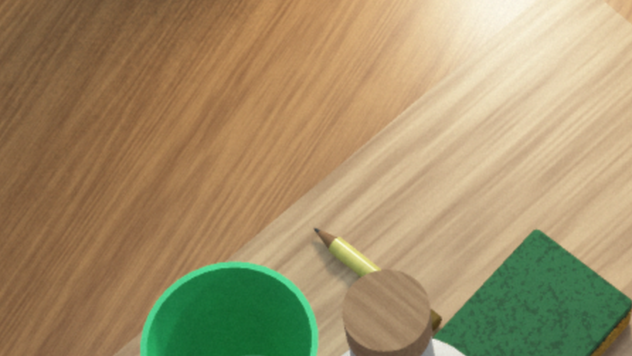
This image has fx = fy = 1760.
Operator: Camera-to-point (99, 122) range?
A) 69.7 cm
B) 98.9 cm
Robot: B)
Operator: Point (228, 316) is how far from the camera?
A) 40.5 cm
B) 87.9 cm
Robot: B)
Operator: What's the depth of point (539, 322) in this frame?
A) 50.7 cm
B) 29.2 cm
C) 88.1 cm
Robot: C)
Operator: How far away from the viewer does point (299, 68) sit?
A) 99.3 cm
B) 146.0 cm
Robot: A)
Operator: Does point (568, 284) sit beyond the 37 cm mark from the camera?
A) Yes
B) No
Robot: A)
Operator: From where this photo was taken, how far away is point (493, 304)?
A) 257.1 cm
B) 88.8 cm
C) 437.4 cm
D) 151.1 cm
Robot: B)
Operator: Along the viewing direction, how far away is point (533, 280)?
A) 51.2 cm
B) 89.2 cm
Robot: B)
